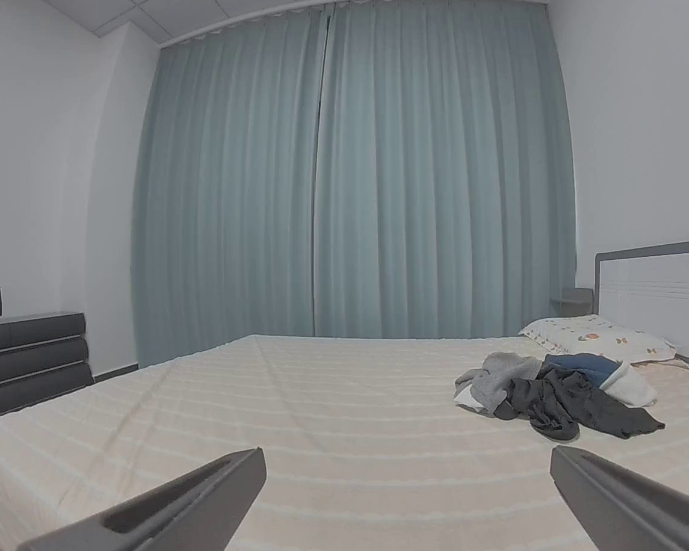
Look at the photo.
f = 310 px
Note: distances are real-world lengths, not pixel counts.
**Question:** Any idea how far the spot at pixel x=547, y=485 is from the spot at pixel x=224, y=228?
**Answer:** 2.30 m

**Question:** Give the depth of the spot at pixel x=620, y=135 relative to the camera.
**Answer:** 1.10 m

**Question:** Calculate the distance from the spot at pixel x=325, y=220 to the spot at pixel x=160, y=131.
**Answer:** 1.73 m

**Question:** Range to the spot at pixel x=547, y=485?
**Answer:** 0.34 m

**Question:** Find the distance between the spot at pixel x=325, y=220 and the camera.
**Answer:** 2.03 m

